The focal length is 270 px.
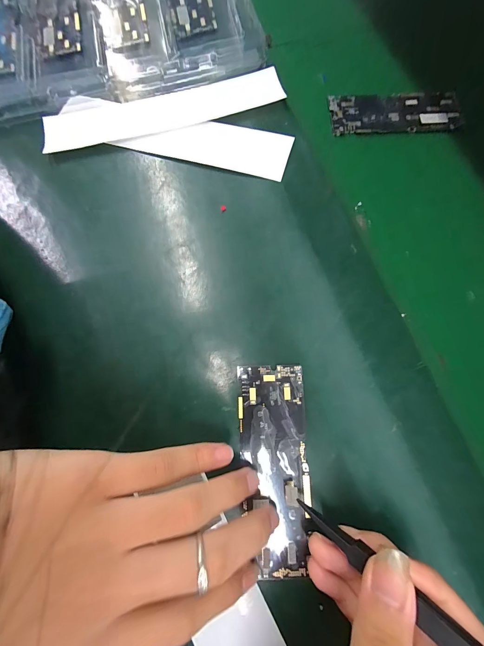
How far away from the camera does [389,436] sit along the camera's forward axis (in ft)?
0.59

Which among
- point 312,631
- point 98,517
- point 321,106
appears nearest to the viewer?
point 98,517

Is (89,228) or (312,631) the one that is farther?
(89,228)

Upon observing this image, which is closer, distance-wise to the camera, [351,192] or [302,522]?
[302,522]

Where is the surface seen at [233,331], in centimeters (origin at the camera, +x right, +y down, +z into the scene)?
(-0.6, 0.7, 20.3)

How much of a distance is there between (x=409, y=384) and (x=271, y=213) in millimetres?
165

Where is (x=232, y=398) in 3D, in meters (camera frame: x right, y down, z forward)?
(-0.007, 0.053, 0.187)

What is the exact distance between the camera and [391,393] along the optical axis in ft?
0.60

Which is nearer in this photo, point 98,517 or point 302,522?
point 98,517

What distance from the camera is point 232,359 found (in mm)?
195

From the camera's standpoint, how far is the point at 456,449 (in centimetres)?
17.7

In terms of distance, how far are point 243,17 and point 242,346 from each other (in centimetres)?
32.0

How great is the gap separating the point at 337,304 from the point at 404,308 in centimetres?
5.5

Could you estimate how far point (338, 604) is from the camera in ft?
0.48

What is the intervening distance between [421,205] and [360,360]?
0.16m

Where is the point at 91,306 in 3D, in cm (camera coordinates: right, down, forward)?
(-11.6, -1.3, 20.6)

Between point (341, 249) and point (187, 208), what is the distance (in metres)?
0.13

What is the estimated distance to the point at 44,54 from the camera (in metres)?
0.27

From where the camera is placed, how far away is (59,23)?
280 millimetres

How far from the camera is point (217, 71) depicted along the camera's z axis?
247mm

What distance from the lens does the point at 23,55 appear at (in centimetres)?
26.5

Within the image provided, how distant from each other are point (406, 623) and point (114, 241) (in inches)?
11.08

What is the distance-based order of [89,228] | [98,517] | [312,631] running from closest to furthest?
[98,517] < [312,631] < [89,228]
